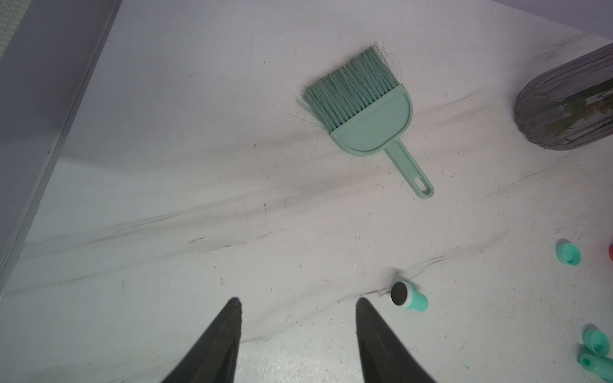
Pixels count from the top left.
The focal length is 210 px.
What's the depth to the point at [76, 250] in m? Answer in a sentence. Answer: That's 0.22 m.
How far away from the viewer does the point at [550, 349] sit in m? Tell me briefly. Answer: 0.26 m, roughly.
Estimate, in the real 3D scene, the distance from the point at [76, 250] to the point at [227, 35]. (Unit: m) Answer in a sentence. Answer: It's about 0.29 m.
